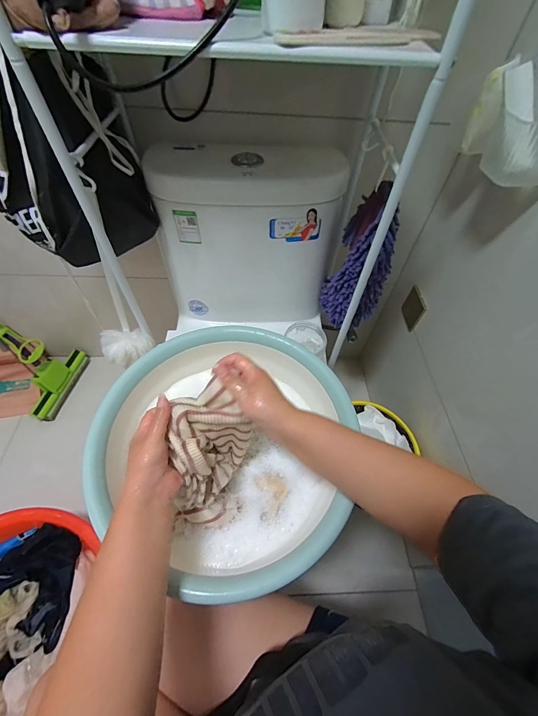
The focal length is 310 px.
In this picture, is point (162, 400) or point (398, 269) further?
point (398, 269)

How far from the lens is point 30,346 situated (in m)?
0.97

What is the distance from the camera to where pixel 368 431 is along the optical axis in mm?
841

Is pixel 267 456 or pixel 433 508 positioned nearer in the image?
pixel 433 508

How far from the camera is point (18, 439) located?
102.1 centimetres

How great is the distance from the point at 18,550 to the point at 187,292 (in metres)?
0.71

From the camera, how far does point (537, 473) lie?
2.144ft

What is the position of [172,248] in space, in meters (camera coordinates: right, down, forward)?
(-0.208, -0.235, 0.666)

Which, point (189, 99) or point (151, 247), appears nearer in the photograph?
point (189, 99)

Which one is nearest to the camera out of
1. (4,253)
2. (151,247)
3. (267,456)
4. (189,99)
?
(267,456)

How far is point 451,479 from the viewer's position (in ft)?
1.03

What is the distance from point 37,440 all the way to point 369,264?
1154mm

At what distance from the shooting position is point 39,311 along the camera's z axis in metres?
1.15

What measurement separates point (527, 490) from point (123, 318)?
952 mm

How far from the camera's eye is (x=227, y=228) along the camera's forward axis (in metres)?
0.64

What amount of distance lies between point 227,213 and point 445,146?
481mm

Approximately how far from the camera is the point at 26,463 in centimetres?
100.6

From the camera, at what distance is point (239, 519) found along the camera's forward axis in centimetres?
45.0

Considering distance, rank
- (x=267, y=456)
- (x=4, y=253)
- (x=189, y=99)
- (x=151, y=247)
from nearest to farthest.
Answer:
1. (x=267, y=456)
2. (x=189, y=99)
3. (x=151, y=247)
4. (x=4, y=253)

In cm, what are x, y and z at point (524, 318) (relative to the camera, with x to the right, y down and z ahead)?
(47.1, -7.3, 57.2)

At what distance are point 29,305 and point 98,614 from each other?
1.19 m

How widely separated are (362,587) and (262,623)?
501mm

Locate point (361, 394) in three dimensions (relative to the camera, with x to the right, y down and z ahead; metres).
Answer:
(0.338, 0.135, 1.133)
